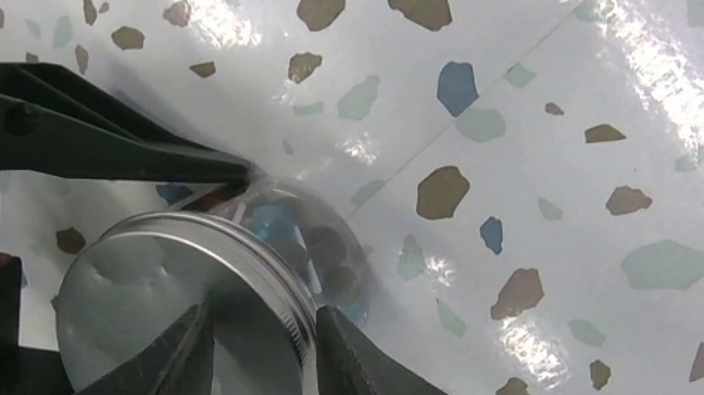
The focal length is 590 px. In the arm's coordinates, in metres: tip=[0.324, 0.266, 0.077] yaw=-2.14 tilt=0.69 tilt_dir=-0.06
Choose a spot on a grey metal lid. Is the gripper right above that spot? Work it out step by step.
Grey metal lid: pixel (158, 264)
Where the gripper would land: (262, 318)
Error right in the image ≈ -0.029 m
Error up in the image ≈ 0.011 m
Image right, in the arm's axes = (cos(yaw), sin(yaw)) = (cos(-2.14), sin(-2.14)) = (-0.539, -0.842)
Image up, in the arm's axes = (-sin(yaw), cos(yaw)) = (0.842, -0.539)
Move = error right · image right + error up · image up = -0.029 · (-0.539, -0.842) + 0.011 · (0.842, -0.539) = (0.025, 0.018) m
Target = tip + move = (0.324, 0.266) + (0.025, 0.018) = (0.349, 0.284) m
Length of the move = √(0.025² + 0.018²) = 0.031 m
Lined up (within 0.02 m)? 0.031 ≥ 0.02, so no
